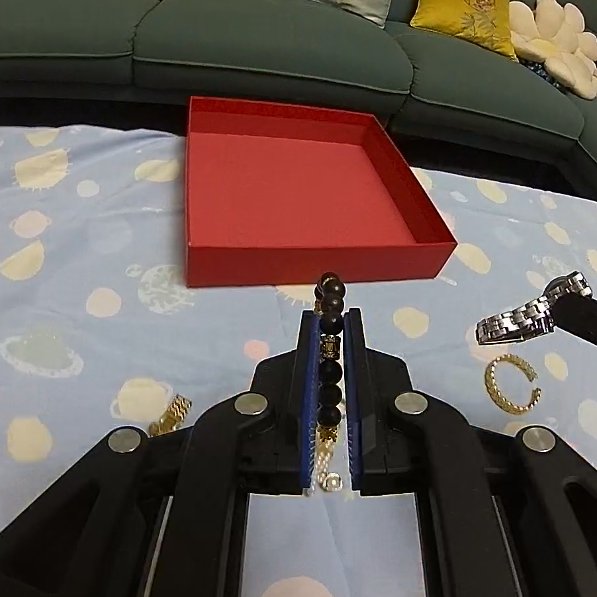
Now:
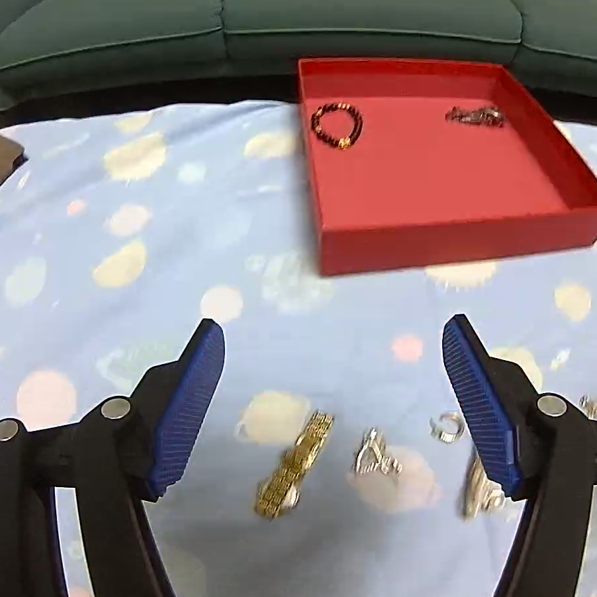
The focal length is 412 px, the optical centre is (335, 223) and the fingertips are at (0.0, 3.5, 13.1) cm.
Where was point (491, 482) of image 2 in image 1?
[327, 466]
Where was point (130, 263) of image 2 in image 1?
[30, 261]
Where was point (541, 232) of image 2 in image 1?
[386, 261]
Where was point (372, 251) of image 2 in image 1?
[229, 266]
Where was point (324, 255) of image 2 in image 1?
[190, 269]
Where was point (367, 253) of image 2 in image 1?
[227, 269]
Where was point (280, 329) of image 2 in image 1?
[149, 327]
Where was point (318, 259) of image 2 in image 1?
[185, 272]
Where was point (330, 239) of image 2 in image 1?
[196, 255]
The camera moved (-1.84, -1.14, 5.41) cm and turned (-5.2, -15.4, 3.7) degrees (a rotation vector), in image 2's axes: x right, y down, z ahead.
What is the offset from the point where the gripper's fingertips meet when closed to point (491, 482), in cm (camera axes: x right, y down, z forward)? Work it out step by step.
Same point in image 1: (327, 466)
Lens distortion: too large to triangulate
Estimated depth ≈ 18.8 cm
Right of the camera ≈ 8.9 cm
Down from the camera ≈ 14.8 cm
From the fingertips = (right, down, depth) − fingertips = (8.9, 14.8, 18.8) − (0.0, 3.5, 13.1) = (8.9, 11.3, 5.7) cm
Between the fingers? no
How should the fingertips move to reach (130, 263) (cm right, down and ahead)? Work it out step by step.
Same point in image 1: (30, 261)
Lens distortion: too large to triangulate
Estimated depth ≈ 27.4 cm
Right of the camera ≈ -15.0 cm
Down from the camera ≈ 2.9 cm
From the fingertips = (right, down, depth) − fingertips = (-15.0, 2.9, 27.4) − (0.0, 3.5, 13.1) = (-15.0, -0.6, 14.3) cm
Between the fingers? no
